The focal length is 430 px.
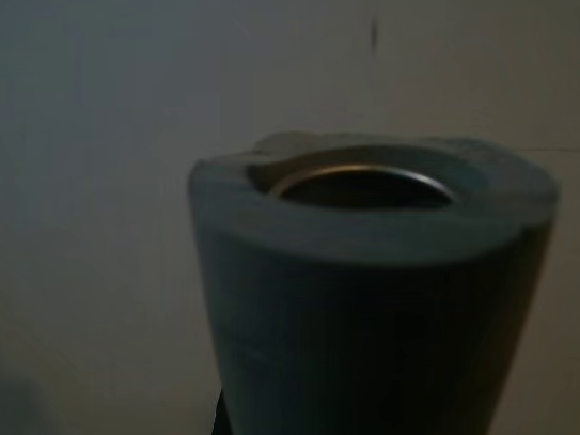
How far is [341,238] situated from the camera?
114 mm

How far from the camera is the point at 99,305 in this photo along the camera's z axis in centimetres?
49.0

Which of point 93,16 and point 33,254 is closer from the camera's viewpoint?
point 93,16

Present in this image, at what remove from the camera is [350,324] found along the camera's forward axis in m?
0.084

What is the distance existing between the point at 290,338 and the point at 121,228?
37.4cm

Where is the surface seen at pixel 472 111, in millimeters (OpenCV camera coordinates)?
(118, -68, 280)

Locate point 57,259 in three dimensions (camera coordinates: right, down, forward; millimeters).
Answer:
(-257, 46, 475)

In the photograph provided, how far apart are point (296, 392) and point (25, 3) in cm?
38.8

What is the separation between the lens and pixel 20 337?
583 mm

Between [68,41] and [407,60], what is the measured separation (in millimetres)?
262

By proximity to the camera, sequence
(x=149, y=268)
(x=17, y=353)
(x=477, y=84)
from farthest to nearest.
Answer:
(x=17, y=353)
(x=149, y=268)
(x=477, y=84)

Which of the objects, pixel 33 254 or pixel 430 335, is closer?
pixel 430 335

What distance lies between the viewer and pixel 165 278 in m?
0.435

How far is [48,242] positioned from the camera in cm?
46.6

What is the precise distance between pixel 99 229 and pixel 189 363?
0.181m

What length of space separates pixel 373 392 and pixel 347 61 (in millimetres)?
247

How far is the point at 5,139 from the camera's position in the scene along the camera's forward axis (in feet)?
1.360

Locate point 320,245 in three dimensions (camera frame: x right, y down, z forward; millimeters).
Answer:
(8, 7, 111)

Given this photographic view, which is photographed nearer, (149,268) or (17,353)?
(149,268)

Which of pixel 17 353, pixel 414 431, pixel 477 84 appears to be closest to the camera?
pixel 414 431

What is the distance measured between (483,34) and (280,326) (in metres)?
0.246

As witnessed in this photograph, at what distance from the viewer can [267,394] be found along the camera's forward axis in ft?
0.274

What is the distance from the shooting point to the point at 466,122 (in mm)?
284
